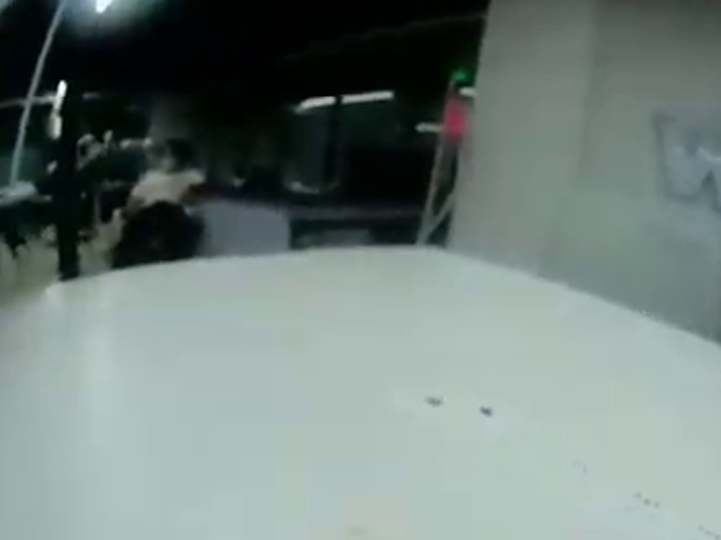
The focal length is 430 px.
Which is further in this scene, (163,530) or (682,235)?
(682,235)

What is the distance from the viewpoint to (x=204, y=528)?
0.474 ft

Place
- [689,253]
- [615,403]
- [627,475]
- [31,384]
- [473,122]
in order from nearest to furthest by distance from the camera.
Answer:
1. [627,475]
2. [31,384]
3. [615,403]
4. [689,253]
5. [473,122]

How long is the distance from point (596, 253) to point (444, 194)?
3.230 feet

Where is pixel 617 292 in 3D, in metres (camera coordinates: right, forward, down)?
(1.412, 2.129, 0.060)

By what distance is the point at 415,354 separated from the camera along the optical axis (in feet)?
1.13

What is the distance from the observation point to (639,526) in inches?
6.11

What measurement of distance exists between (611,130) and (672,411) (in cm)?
241.1

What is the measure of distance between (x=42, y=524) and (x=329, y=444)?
0.15 meters

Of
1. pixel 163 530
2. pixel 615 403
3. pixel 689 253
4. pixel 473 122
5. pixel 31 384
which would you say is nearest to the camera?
pixel 163 530

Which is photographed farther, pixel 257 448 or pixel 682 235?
pixel 682 235

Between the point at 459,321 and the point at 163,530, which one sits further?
the point at 459,321

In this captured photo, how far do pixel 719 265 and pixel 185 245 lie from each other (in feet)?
9.67

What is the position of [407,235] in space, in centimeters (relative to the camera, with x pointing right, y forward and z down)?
(28.5, 266.6, -21.8)

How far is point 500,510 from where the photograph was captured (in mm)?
170

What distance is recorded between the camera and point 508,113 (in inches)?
96.01

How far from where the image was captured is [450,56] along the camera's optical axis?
9.246ft

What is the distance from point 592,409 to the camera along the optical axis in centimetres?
27.8

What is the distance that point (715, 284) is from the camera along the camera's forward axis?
1.76m

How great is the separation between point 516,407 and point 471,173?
2.52m

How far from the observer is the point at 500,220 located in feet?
8.25

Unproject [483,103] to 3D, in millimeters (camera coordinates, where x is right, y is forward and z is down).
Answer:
(732, 2547, -1086)

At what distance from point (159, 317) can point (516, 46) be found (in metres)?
2.73
